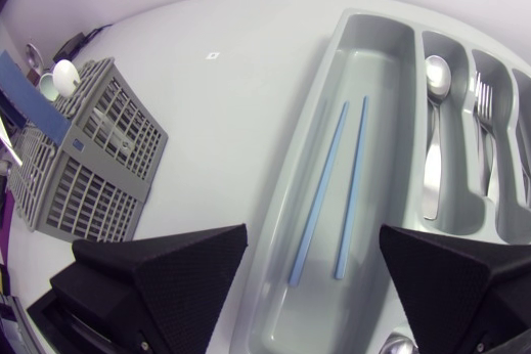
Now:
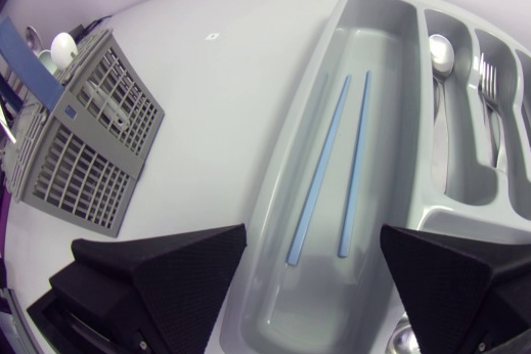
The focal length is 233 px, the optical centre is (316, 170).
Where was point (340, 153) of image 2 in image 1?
[337, 182]
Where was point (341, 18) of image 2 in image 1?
[341, 41]
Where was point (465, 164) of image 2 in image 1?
[455, 191]
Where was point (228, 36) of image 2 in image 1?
[228, 55]
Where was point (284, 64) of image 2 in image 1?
[284, 89]
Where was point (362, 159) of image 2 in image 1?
[358, 187]
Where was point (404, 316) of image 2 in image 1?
[396, 328]
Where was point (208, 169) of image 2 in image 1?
[213, 195]
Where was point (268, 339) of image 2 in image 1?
[272, 351]
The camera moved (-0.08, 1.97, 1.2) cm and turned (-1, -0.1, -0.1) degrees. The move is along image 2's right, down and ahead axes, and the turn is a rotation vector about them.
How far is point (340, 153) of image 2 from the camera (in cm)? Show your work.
Same point in image 1: (337, 182)
Lens distortion: small
With the camera's turn undone = (337, 182) rotated by (1, 0.1, 0.1) degrees = (337, 178)
Shift in y = 178 - 153 = 25 px
Pixels from centre = 178 - 170 = 8 px
Depth = (focal length * move down - pixels from centre * move ahead) / shift = (233 * 1.97 - 8 * 1.2) / 25 = (459.01 - 9.6) / 25 = 449.41 / 25 = 18.0 cm
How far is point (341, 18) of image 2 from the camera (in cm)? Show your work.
Same point in image 1: (341, 41)
Lens distortion: too large to triangulate
Depth by eye ~ 18.7 cm
